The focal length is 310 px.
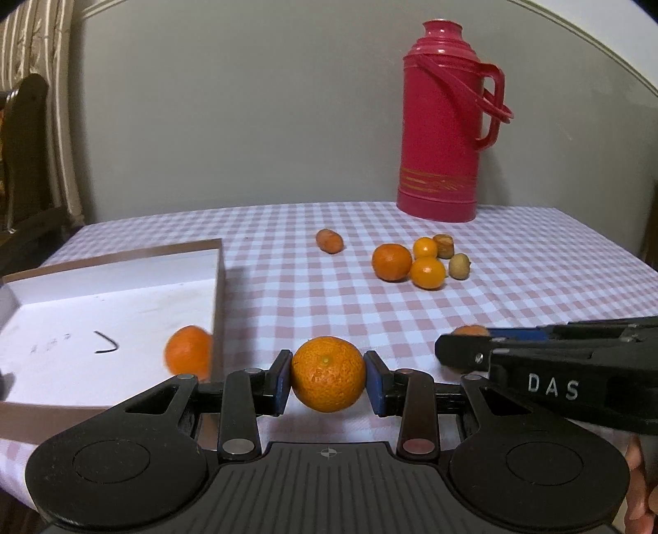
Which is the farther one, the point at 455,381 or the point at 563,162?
the point at 563,162

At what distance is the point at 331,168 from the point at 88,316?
0.489 m

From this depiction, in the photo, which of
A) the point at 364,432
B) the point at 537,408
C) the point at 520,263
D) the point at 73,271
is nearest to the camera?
the point at 537,408

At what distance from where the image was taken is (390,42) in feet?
1.480

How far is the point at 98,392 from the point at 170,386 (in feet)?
0.504

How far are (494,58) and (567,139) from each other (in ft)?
0.953

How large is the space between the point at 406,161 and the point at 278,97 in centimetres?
27.0

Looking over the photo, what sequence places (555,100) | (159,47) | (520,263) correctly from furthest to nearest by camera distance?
1. (555,100)
2. (159,47)
3. (520,263)

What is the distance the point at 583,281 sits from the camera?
0.311m

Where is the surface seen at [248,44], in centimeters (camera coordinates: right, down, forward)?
(-15.2, -45.4, 43.8)

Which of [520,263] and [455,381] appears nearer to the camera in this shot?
[455,381]

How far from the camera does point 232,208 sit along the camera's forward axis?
21.71 inches

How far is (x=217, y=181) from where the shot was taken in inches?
22.38

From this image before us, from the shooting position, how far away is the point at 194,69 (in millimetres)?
450

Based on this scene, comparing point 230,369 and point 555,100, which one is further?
point 555,100

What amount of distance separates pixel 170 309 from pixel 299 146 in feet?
1.365

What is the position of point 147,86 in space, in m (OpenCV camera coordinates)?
(-0.371, -0.401, 0.450)

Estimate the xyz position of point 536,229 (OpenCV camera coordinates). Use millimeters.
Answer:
(399, -103, 484)

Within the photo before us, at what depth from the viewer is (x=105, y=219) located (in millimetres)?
577

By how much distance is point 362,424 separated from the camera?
0.554 ft

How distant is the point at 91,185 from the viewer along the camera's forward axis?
0.532 meters

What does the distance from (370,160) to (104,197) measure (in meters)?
0.603

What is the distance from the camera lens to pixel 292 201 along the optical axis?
1.975ft
